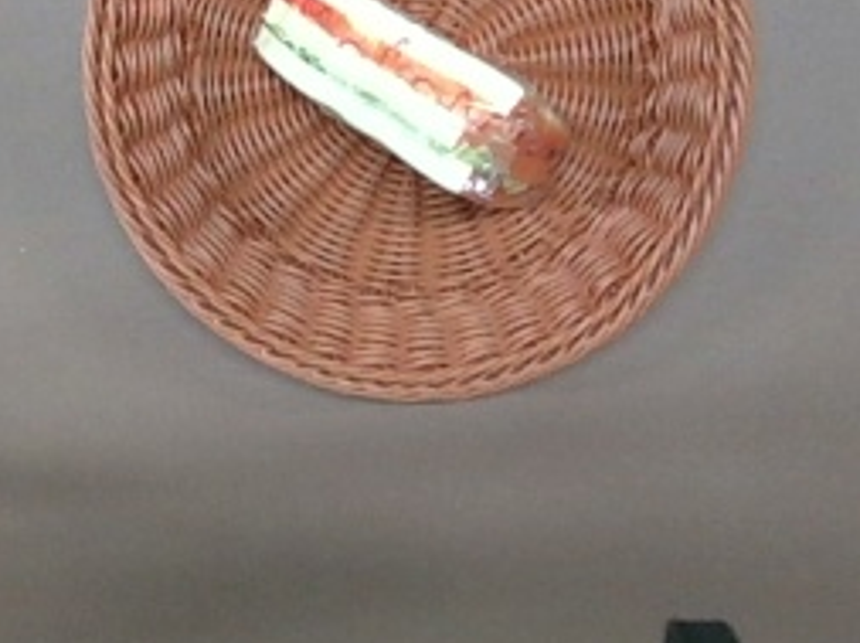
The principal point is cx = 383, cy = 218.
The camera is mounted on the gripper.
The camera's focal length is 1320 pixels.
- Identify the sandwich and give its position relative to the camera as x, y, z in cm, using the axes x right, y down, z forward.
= 1.1, -5.7, 53.4
